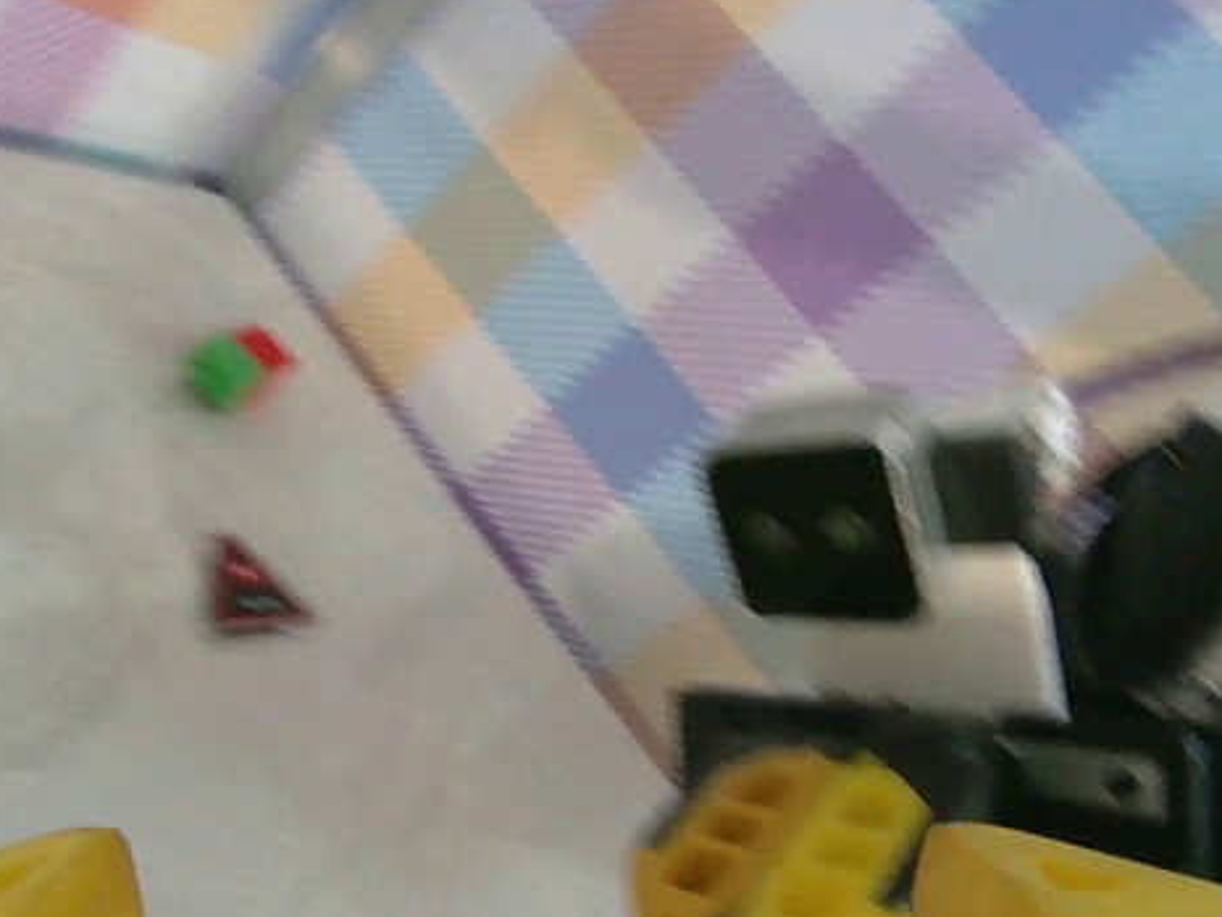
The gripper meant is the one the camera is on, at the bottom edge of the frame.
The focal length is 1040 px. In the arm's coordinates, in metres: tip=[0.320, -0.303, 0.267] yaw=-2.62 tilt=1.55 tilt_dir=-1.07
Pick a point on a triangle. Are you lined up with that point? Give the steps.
Triangle: pixel (248, 592)
Where the gripper would land if lowered straight down: below the picture
Error right in the picture ≈ 0.038 m
Error up in the picture ≈ 0.338 m
Picture right, in the arm's axes = (cos(yaw), sin(yaw)) = (cos(-2.62), sin(-2.62)) = (-0.867, -0.498)
Picture up, in the arm's axes = (-sin(yaw), cos(yaw)) = (0.498, -0.867)
Move = error right × picture right + error up × picture up = 0.038 × (-0.867, -0.498) + 0.338 × (0.498, -0.867) = (0.135, -0.312) m
Target = tip + move = (0.320, -0.303) + (0.135, -0.312) = (0.455, -0.615) m
Length of the move = √(0.135² + (-0.312)²) = 0.340 m
Lined up (within 0.02 m)? 0.340 ≥ 0.02, so no
